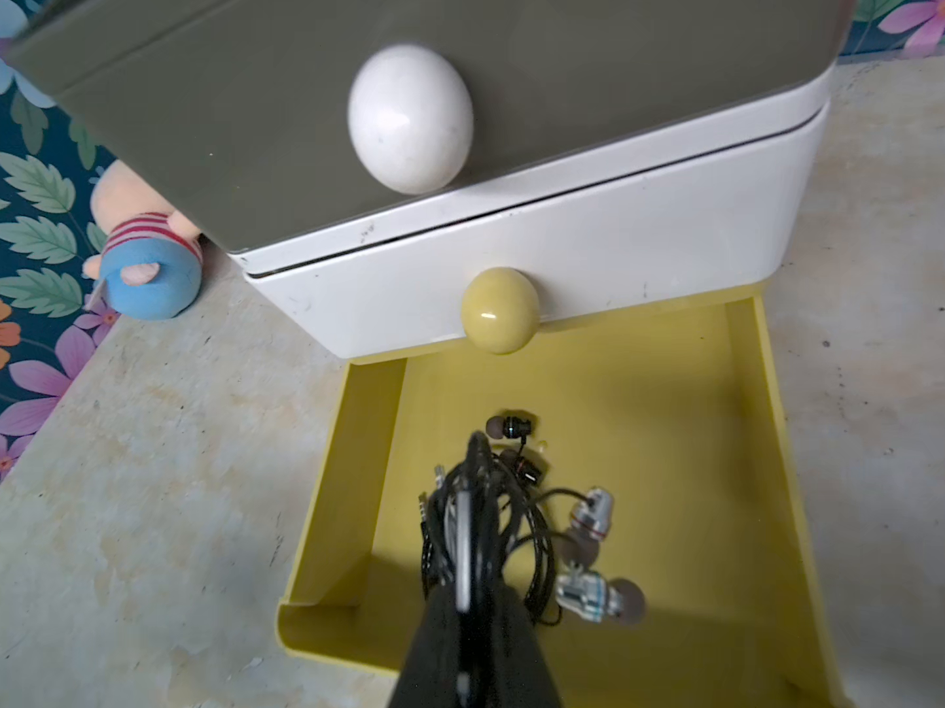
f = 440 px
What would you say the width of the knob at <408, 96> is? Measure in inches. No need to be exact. ~1 in
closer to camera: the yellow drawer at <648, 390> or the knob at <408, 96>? The knob
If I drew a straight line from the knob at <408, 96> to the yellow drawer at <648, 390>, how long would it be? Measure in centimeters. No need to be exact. ~19 cm
